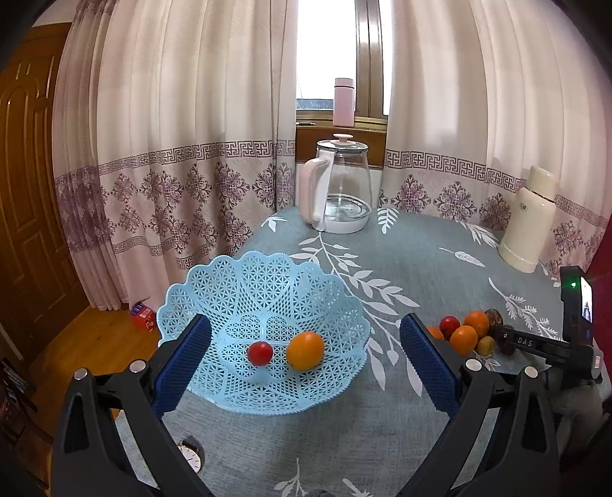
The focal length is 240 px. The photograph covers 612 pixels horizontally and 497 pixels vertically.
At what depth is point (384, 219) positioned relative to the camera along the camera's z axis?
56.6 centimetres

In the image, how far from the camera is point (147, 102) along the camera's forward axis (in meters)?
0.634

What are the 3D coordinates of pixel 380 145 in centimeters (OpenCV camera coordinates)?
(22.5, -30.5, 61.2)

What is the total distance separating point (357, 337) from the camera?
230mm

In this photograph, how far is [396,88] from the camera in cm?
46.6

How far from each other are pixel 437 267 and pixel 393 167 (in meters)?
0.317

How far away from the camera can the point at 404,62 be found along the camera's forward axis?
42.9 cm

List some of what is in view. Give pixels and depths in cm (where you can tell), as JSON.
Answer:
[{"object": "pale blue basket", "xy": [214, 283], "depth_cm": 28.2}, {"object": "red fruit", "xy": [259, 352], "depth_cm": 21.5}, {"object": "glass kettle", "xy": [339, 187]}, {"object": "orange fruit", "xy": [305, 350], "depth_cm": 21.8}, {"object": "cream flask", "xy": [530, 221]}]

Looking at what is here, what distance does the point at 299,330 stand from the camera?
0.918 feet

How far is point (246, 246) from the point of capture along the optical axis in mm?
438

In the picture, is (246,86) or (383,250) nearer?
(383,250)

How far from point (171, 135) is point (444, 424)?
91.9 cm

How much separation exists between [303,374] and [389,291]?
19.1cm

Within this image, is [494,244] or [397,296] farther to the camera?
[494,244]

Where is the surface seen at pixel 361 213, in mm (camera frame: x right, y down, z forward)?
(132, -85, 524)

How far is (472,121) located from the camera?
1.531ft

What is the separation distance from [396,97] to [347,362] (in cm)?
60.5

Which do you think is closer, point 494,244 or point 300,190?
point 300,190
